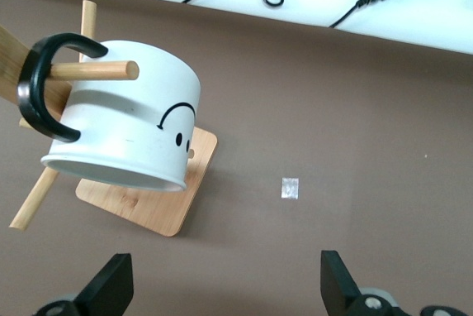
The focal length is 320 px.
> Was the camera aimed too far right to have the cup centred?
yes
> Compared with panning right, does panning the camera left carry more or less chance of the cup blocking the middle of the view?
more
